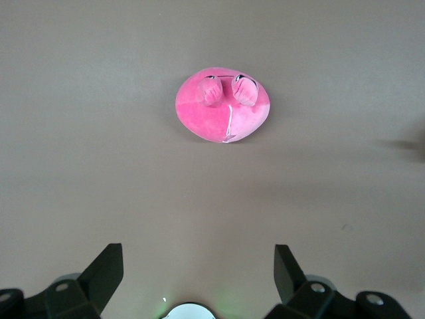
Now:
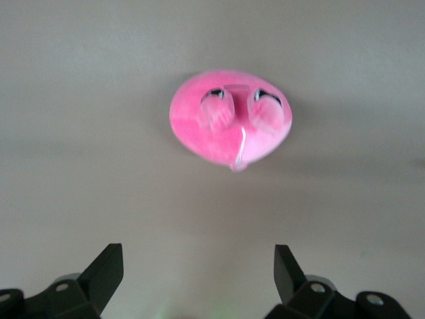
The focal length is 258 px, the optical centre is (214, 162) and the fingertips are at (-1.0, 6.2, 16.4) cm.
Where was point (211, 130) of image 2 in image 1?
[206, 102]
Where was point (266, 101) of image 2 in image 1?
[244, 80]
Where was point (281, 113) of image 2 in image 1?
[256, 89]
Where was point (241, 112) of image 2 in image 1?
[227, 93]
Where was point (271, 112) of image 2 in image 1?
[247, 87]
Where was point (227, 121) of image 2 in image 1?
[217, 95]
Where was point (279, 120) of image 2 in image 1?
[255, 93]
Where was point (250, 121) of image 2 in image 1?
[234, 97]
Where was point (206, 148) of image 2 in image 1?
[204, 125]
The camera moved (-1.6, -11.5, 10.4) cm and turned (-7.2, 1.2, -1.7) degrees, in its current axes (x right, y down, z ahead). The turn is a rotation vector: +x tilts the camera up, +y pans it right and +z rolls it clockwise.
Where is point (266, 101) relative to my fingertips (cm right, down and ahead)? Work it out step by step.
Match in image 1: (244, 80)
Lens distortion: small
With the camera's turn undone = (244, 80) rotated by (7.2, -1.2, 1.7) degrees = (243, 44)
Shift in y = 44 - 101 = -57 px
Pixels from centre = 44 - 162 = -118 px
Depth = (focal length * move down - pixels from centre * move ahead) / shift = (258 * (-11.5) - (-118) * 10.4) / (-57) = (-2967 - (-1227.2)) / (-57) = -1739.8 / (-57) = 30.5 cm
Right of the camera = (x - centre x) * depth / focal length = (266 - 214) * 30.5 / 258 = 6.1 cm
Down from the camera = (y - centre y) * depth / focal length = (101 - 162) * 30.5 / 258 = -7.2 cm
From the fingertips = (right, down, depth) - fingertips = (6.1, -7.2, 30.5) - (-1.0, 6.2, 16.4) = (7.1, -13.4, 14.1) cm
Is that point where the fingertips would close? no
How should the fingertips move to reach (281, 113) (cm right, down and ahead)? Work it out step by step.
Match in image 1: (256, 89)
Lens distortion: small
With the camera's turn undone = (256, 89) rotated by (7.2, -1.2, 1.7) degrees = (255, 54)
Shift in y = 54 - 113 = -59 px
Pixels from centre = 54 - 162 = -108 px
Depth = (focal length * move down - pixels from centre * move ahead) / shift = (258 * (-11.5) - (-108) * 10.4) / (-59) = (-2967 - (-1123.2)) / (-59) = -1843.8 / (-59) = 31.3 cm
Right of the camera = (x - centre x) * depth / focal length = (281 - 214) * 31.3 / 258 = 8.1 cm
Down from the camera = (y - centre y) * depth / focal length = (113 - 162) * 31.3 / 258 = -5.9 cm
From the fingertips = (right, down, depth) - fingertips = (8.1, -5.9, 31.3) - (-1.0, 6.2, 16.4) = (9.1, -12.1, 14.9) cm
Is that point where the fingertips would close? no
